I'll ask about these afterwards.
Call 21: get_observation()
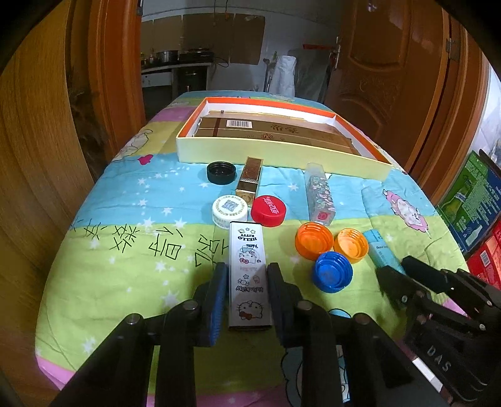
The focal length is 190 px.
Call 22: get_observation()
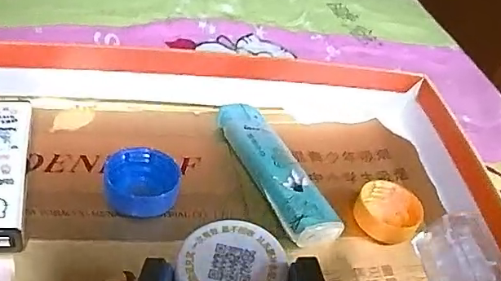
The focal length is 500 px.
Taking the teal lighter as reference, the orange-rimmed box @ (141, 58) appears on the left side in the photo.
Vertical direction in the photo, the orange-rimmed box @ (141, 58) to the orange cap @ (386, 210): down.
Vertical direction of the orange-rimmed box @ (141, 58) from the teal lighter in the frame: up
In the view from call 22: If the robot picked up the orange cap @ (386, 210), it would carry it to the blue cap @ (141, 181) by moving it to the left in the frame.
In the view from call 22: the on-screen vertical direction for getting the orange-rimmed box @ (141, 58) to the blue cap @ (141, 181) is down
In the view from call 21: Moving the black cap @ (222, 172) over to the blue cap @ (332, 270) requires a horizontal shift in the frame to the right.
